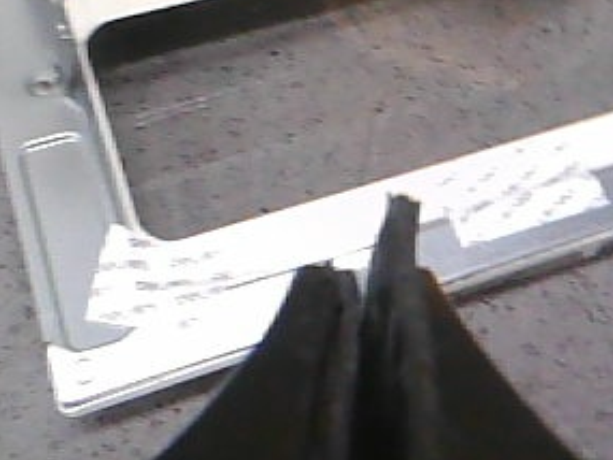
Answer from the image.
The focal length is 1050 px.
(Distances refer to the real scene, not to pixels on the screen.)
The segment joining pixel <175, 422> and pixel <388, 424> has a length of 9 inches.
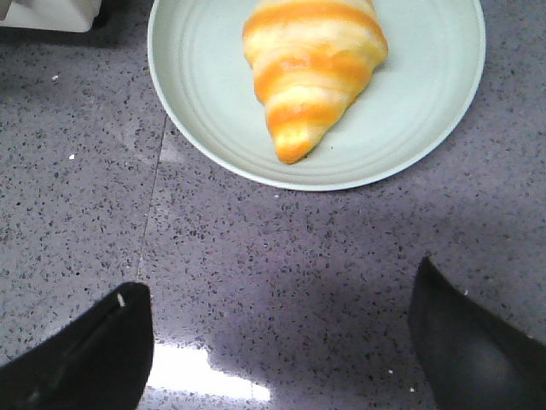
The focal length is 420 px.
The segment joining pixel <343, 328> and pixel <492, 43> has a length of 8 inches.
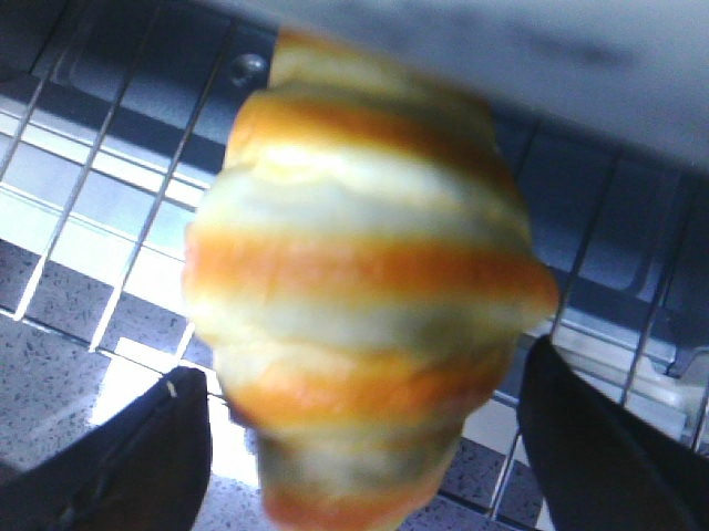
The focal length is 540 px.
The segment joining pixel <572, 219> and pixel <228, 206> has a length of 5 inches.
